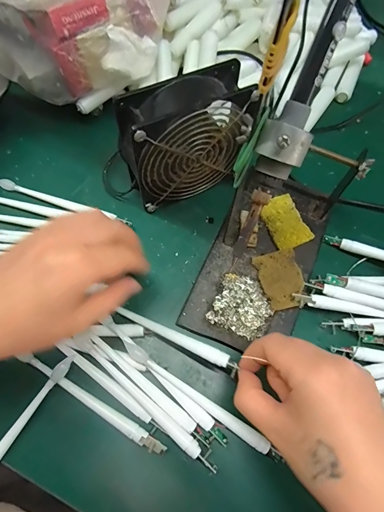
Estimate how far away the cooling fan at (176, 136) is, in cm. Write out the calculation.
Opposite edges: (120, 155), (257, 101)
Physical size ≈ 14.1 cm
Size in the image = √((257 - 120)² + (155 - 101)²) = 147 px
Focal length ≈ 320 px
Depth = focal length · physical size / size in the image = 320 · 14.1 / 147 = 30.7 cm
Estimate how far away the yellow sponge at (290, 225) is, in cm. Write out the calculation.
Opposite edges: (270, 199), (298, 246)
Physical size ≈ 5.7 cm
Size in the image = √((298 - 270)² + (246 - 199)²) = 55 px
Depth = focal length · physical size / size in the image = 320 · 5.7 / 55 = 33.2 cm
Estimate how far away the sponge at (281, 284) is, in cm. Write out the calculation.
Opposite edges: (271, 252), (293, 307)
Physical size ≈ 5.6 cm
Size in the image = √((293 - 271)² + (307 - 252)²) = 59 px
Depth = focal length · physical size / size in the image = 320 · 5.6 / 59 = 30.4 cm
